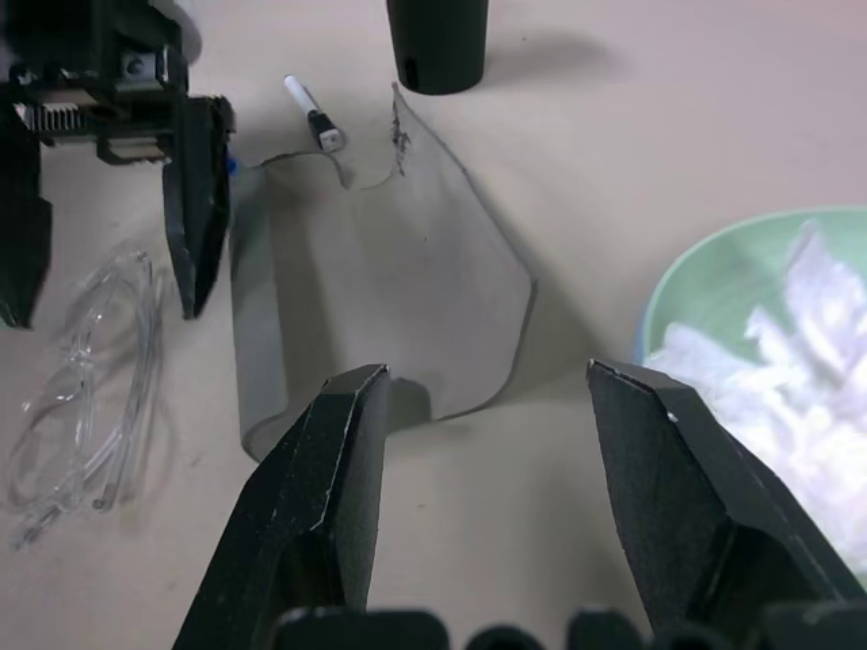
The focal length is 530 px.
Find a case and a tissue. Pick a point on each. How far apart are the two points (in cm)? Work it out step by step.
Case: at (379, 298), depth: about 21.6 cm
Tissue: at (813, 364), depth: about 13.8 cm
Offset in the image plane: about 12.2 cm
Depth offset = 21.6 - 13.8 = 7.8 cm
Total distance = sqrt(offset in the image plane^2 + depth offset^2) = sqrt(12.2^2 + 7.8^2) = 14.5 cm
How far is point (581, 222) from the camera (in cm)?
24.6
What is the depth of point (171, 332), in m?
0.216
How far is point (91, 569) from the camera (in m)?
0.154
